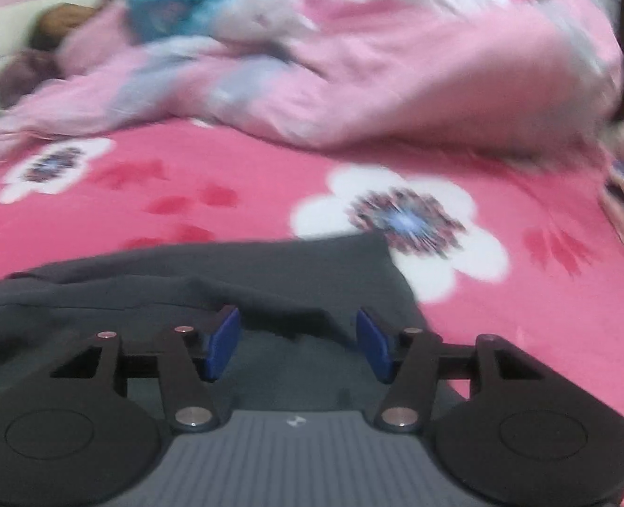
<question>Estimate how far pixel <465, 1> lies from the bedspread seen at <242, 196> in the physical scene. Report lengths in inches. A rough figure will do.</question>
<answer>20 in</answer>
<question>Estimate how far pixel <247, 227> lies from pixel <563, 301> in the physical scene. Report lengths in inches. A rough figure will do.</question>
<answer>14 in</answer>
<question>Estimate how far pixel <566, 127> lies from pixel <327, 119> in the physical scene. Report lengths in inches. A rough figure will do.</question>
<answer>17 in</answer>
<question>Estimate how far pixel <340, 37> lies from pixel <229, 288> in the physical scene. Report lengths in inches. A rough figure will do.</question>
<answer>20 in</answer>
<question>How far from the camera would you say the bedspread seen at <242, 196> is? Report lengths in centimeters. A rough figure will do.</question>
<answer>43 cm</answer>
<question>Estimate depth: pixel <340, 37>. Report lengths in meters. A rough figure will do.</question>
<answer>0.54 m</answer>
